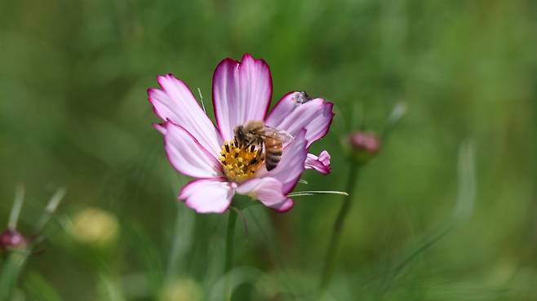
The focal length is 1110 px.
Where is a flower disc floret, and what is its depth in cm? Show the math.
Position in the image: (240, 161)
Opposite edges: (220, 160), (263, 161)
Size in pixels = √((263 − 220)² + (161 − 160)²) = 43 px
Physical size ≈ 1.1 cm
Depth = focal length × physical size ÷ size in pixels = 1110 × 1.1 ÷ 43 = 28.4 cm
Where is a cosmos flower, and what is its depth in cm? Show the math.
Position in the image: (221, 142)
Opposite edges: (154, 126), (329, 155)
Size in pixels = √((329 − 154)² + (155 − 126)²) = 177 px
Physical size ≈ 4.6 cm
Depth = focal length × physical size ÷ size in pixels = 1110 × 4.6 ÷ 177 = 28.8 cm
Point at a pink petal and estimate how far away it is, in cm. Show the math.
Position in the image: (241, 93)
Opposite edges: (224, 139), (253, 58)
Size in pixels = √((253 − 224)² + (139 − 58)²) = 86 px
Physical size ≈ 2.3 cm
Depth = focal length × physical size ÷ size in pixels = 1110 × 2.3 ÷ 86 = 29.7 cm
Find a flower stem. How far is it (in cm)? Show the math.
Position in the image: (338, 228)
Opposite edges: (321, 289), (356, 165)
Size in pixels = √((356 − 321)² + (289 − 165)²) = 129 px
Physical size ≈ 3.8 cm
Depth = focal length × physical size ÷ size in pixels = 1110 × 3.8 ÷ 129 = 32.7 cm
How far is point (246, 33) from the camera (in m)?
0.44
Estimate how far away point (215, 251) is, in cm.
37.5
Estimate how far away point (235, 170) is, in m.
0.29
